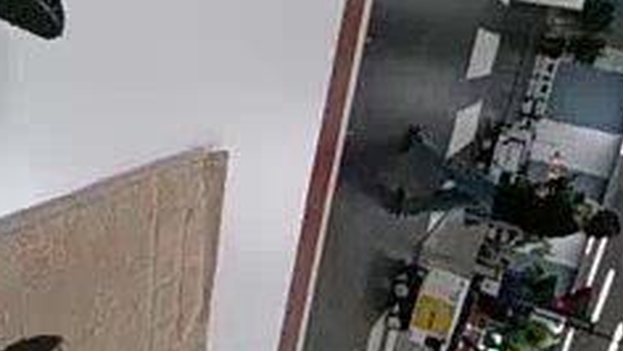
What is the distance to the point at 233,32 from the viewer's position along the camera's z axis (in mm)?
387

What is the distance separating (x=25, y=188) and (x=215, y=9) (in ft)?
0.544

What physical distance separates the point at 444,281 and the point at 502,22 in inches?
152.95

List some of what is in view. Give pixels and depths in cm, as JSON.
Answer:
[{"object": "towel", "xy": [114, 267], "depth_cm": 33.6}]

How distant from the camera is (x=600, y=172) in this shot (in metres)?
13.352

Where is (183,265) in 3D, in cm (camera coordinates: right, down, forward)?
(-9.1, 6.4, 40.1)

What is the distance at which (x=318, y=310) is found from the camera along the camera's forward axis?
12.188 ft

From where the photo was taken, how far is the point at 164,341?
411 millimetres

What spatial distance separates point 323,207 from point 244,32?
2.803 m

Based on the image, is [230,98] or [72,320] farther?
[230,98]

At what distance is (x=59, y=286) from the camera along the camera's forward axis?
298 mm

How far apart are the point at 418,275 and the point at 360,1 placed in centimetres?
377.7

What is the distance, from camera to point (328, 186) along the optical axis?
318.5cm

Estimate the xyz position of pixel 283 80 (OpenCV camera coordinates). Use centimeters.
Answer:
(-2.3, -7.8, 47.2)

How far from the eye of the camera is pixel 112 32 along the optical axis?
286 millimetres

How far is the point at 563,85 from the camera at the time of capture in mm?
13450

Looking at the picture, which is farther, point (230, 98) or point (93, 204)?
point (230, 98)

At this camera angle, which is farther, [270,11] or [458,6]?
[458,6]
